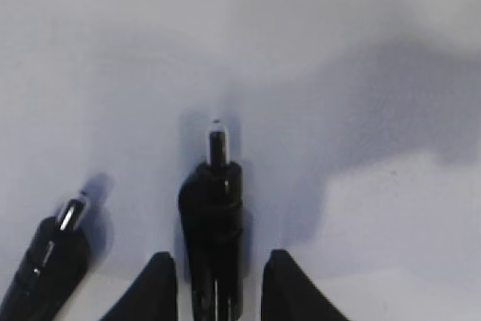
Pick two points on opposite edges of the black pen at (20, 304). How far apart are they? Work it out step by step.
Actual size ≈ 1.4 cm
Edge pixels: (4, 296), (51, 319)
Size in pixels = sqrt((51 - 4)^2 + (319 - 296)^2) = 52 px
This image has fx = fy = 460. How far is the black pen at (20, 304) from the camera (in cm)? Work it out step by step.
Depth = focal length * actual size / size in pixels = 460 * 1.4 / 52 = 12.4 cm
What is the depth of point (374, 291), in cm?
13.0
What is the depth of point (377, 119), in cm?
11.1
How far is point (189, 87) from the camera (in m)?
0.11
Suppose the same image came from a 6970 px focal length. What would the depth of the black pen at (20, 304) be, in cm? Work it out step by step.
Depth = focal length * actual size / size in pixels = 6970 * 1.4 / 52 = 187.7 cm
